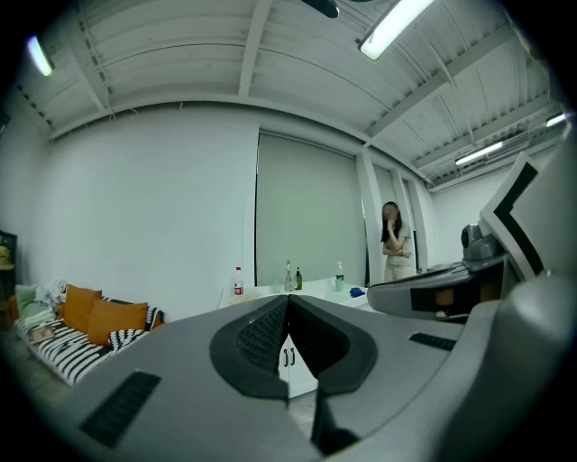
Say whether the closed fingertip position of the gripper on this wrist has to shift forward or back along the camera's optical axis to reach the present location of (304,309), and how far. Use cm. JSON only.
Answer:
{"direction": "back", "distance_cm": 3.0}

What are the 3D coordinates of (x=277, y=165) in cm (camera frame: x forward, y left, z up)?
(156.3, 13.3, 78.9)

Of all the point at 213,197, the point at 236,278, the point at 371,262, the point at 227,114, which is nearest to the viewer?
the point at 236,278

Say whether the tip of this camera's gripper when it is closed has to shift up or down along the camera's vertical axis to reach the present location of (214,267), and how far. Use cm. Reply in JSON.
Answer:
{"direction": "down", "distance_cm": 24.9}

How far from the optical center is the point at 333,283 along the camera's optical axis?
1316 millimetres

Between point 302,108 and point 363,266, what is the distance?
7.944 ft

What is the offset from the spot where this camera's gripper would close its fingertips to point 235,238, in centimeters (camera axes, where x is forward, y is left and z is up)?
(99.8, 45.1, -1.7)

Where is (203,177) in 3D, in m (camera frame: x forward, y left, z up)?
(1.082, 0.774, 0.485)

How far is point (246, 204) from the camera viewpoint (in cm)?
118.6

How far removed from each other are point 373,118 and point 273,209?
7.485ft

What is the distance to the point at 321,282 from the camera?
131.6 cm

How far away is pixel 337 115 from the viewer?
5.391ft

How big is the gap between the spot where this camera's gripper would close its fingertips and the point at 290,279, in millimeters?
1093

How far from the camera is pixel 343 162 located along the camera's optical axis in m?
2.077

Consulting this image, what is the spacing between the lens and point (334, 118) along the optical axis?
170.5cm

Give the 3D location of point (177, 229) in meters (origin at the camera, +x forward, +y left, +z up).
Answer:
(0.946, 0.917, 0.006)

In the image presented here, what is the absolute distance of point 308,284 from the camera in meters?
1.246

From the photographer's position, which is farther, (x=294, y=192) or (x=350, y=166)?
(x=350, y=166)

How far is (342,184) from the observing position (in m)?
1.957

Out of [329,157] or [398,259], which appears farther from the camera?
[329,157]

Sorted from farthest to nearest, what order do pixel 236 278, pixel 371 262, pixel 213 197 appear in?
pixel 371 262
pixel 213 197
pixel 236 278

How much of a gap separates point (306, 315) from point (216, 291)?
3.850 ft

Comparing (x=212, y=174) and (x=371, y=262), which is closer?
(x=212, y=174)

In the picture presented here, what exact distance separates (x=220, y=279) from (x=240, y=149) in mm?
1265

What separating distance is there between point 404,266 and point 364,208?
44.30 inches

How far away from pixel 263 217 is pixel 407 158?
367.3 cm

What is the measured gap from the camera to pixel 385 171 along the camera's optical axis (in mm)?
2609
